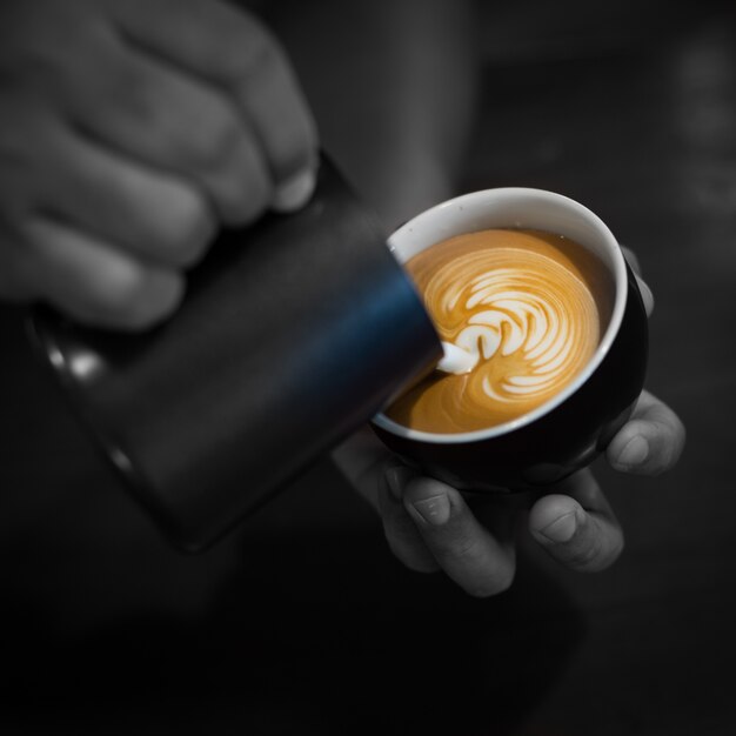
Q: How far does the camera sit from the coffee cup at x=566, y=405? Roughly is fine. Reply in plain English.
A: The depth is 0.45 metres.
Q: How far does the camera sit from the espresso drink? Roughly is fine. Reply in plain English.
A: The depth is 0.51 metres.
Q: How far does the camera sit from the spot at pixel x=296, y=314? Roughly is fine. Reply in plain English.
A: The depth is 0.40 metres.
